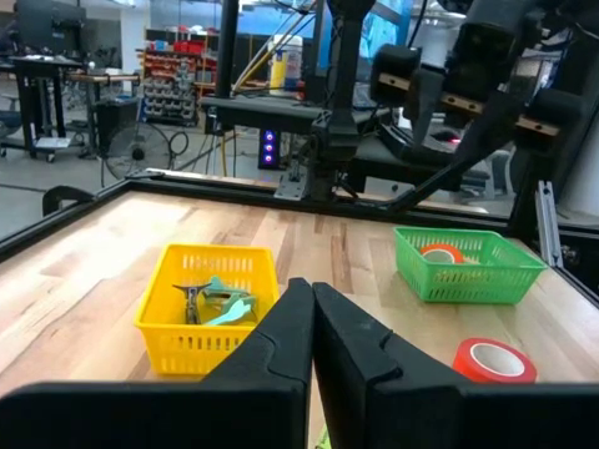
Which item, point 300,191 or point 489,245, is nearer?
point 489,245

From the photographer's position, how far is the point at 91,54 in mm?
3398

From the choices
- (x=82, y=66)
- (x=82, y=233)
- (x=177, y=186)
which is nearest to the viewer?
(x=82, y=233)

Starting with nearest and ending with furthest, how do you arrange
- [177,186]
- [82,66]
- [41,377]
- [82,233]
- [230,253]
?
[41,377], [230,253], [82,233], [177,186], [82,66]

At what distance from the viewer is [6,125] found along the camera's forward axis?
3.26m

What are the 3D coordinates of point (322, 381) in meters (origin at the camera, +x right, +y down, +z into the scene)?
(0.005, 0.034, 0.087)

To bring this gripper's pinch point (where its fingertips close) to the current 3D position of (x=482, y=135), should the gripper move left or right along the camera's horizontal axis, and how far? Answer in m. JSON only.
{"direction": "right", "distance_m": 0.163}

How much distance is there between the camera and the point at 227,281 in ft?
1.48

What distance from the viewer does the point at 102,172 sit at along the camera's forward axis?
10.306 feet

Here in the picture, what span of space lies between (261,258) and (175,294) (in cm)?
10.0

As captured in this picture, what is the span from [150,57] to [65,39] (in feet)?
2.19

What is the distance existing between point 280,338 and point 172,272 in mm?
384

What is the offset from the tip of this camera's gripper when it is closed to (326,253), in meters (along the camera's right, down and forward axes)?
(0.035, 0.024, 0.494)

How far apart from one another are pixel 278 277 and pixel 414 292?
175mm

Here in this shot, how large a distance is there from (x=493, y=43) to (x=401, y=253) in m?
0.29

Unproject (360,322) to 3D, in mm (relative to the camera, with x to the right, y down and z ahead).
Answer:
(12, 19, 80)

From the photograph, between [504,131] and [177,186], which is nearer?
[504,131]

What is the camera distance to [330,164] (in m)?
0.73

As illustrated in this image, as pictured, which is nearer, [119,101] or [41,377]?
[41,377]

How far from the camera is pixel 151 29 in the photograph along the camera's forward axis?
3.46 meters

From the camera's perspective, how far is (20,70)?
3021mm

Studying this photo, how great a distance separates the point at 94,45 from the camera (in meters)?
3.41

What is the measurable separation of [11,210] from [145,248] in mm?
2360

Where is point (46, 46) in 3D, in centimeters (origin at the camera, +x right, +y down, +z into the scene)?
(-201.2, -141.6, 307.5)

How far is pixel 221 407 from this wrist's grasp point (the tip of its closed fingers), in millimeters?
76

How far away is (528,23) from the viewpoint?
34.7cm

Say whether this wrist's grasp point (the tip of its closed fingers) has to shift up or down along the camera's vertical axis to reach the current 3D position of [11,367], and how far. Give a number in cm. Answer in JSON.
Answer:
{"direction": "down", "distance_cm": 10.3}
